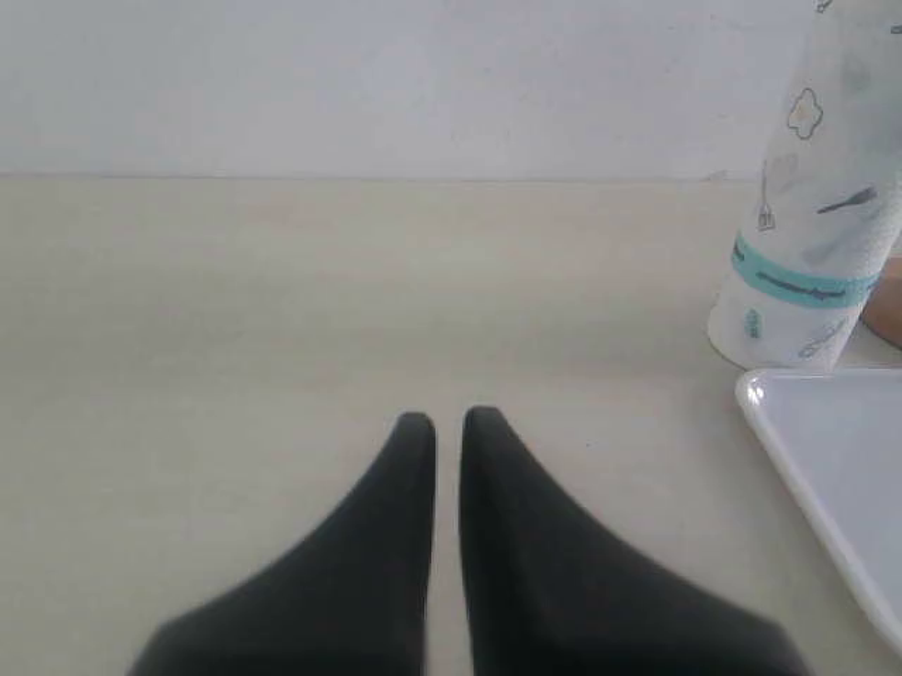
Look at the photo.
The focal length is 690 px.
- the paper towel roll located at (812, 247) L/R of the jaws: right
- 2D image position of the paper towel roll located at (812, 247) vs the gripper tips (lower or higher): higher
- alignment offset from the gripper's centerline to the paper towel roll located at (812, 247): right by 20cm, down by 3cm
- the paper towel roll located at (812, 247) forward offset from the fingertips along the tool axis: 27cm
